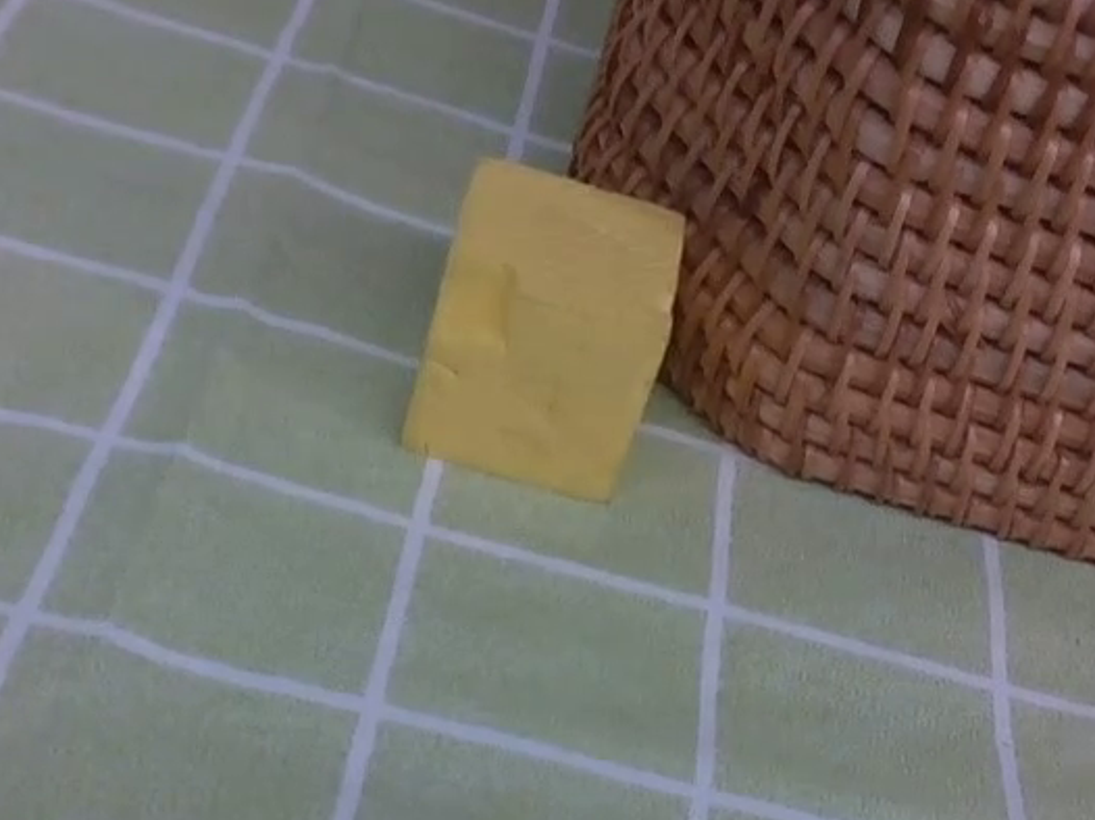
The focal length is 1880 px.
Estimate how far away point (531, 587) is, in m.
0.28
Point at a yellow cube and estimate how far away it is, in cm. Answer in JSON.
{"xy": [563, 261], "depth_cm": 27.2}
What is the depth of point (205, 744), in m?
0.24
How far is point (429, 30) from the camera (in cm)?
37.5
